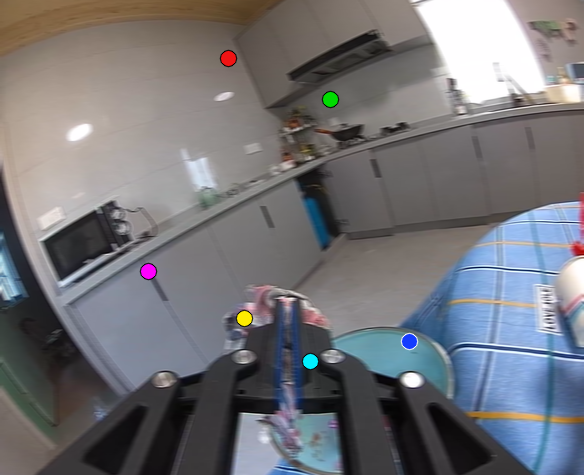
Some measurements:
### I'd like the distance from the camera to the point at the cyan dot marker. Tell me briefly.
Roughly 8.1 cm.

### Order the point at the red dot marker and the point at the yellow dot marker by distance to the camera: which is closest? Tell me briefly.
The point at the yellow dot marker is closer to the camera.

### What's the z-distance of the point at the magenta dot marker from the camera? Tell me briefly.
Somewhere near 101.6 cm.

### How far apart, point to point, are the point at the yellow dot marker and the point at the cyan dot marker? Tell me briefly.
About 6.3 cm.

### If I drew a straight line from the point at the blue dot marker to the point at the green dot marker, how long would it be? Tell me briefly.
Somewhere around 258.9 cm.

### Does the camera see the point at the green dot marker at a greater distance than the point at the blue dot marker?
Yes.

